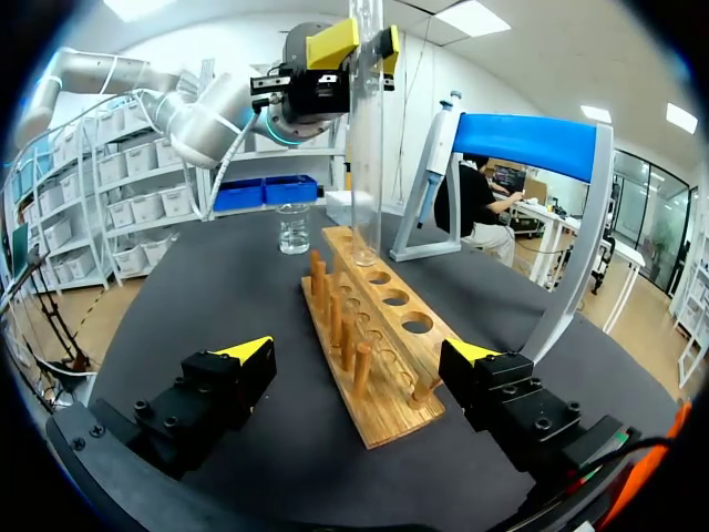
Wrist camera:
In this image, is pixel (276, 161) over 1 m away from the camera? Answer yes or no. Yes.
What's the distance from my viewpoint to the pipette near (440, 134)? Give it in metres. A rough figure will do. Approximately 0.29 m.
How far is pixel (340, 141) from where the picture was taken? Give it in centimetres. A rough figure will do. Approximately 203 cm.
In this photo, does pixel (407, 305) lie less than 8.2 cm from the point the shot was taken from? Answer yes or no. No.
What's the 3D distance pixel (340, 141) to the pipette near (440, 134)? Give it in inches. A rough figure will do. Approximately 79 in.
